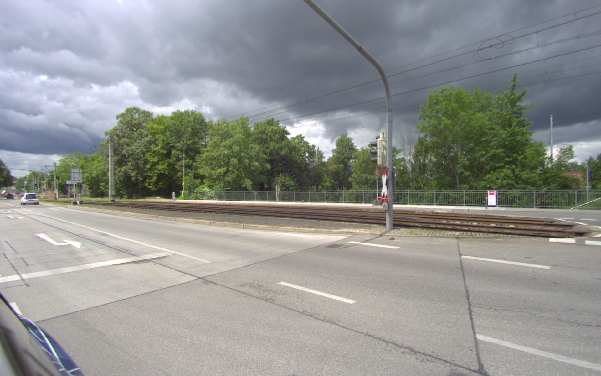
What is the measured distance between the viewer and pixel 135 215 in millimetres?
20668

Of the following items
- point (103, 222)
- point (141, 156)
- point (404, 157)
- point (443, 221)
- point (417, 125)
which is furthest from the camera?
point (141, 156)

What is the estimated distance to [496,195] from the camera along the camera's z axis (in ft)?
72.2

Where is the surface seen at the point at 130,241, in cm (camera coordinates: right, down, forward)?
(-534, 171, 1008)

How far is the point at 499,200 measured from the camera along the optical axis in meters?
21.9

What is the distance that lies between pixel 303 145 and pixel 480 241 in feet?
181

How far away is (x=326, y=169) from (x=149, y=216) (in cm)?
4980

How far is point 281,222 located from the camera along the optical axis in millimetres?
13416

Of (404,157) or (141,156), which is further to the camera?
(141,156)

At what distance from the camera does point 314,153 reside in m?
67.8

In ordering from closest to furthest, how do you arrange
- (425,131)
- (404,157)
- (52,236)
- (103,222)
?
1. (52,236)
2. (103,222)
3. (425,131)
4. (404,157)

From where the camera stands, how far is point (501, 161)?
24.9m

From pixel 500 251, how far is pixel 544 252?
82 cm

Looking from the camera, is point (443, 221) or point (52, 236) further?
point (443, 221)

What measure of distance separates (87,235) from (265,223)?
6701 mm

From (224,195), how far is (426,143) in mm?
26139

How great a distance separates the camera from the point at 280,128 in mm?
54640

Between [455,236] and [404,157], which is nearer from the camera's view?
[455,236]

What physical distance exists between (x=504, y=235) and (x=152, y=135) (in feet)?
201

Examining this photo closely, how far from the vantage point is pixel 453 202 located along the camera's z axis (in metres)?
26.5

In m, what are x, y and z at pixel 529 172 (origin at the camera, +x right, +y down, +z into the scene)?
(17.16, -1.06, 22.89)

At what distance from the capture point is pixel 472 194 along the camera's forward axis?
25.3 m

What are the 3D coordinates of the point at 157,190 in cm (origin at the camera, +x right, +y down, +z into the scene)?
(-2726, 66, 6175)
